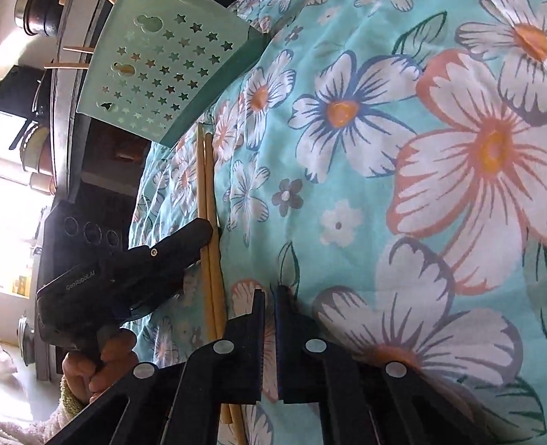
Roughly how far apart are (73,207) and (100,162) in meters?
0.977

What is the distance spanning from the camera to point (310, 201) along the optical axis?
10.6cm

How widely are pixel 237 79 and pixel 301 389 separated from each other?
0.226 meters

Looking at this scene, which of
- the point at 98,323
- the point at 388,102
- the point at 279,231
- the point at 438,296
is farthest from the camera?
the point at 98,323

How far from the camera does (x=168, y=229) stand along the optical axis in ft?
0.785

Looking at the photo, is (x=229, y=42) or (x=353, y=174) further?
(x=229, y=42)

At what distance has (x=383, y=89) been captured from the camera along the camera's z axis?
0.085m

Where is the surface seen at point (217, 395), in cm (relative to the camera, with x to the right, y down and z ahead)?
(-1.6, 4.9, 6.0)

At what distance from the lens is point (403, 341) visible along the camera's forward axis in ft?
0.206

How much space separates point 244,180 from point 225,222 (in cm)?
2.9

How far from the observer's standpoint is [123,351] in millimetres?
160

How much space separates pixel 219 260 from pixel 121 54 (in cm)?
20.8

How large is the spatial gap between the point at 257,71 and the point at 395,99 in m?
0.118

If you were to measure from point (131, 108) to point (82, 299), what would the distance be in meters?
0.211

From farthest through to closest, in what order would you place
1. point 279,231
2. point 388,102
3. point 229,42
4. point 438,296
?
point 229,42 > point 279,231 > point 388,102 > point 438,296

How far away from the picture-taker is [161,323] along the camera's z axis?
205mm

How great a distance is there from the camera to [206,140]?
20.4 centimetres

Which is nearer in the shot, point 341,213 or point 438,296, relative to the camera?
point 438,296

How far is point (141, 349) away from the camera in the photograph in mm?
231

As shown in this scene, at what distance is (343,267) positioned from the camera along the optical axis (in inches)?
3.40

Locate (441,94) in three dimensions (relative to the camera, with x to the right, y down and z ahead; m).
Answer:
(0.056, -0.043, 0.065)

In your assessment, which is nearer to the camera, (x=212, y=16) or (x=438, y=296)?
(x=438, y=296)

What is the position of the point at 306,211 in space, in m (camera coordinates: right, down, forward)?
(0.014, -0.005, 0.106)
